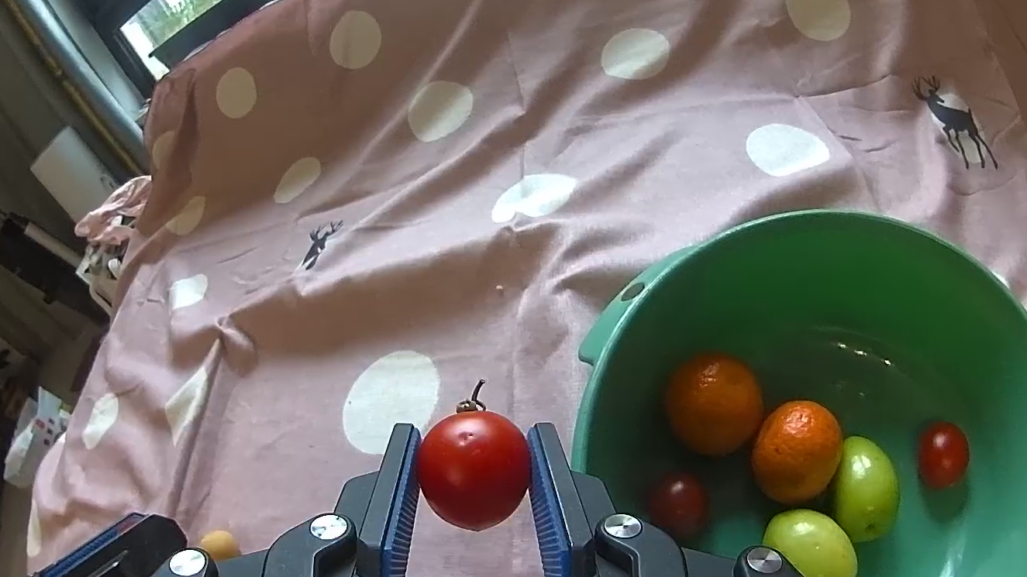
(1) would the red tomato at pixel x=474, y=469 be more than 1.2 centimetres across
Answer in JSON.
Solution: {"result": true}
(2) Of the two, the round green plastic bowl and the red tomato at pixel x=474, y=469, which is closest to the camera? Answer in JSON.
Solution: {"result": "red tomato"}
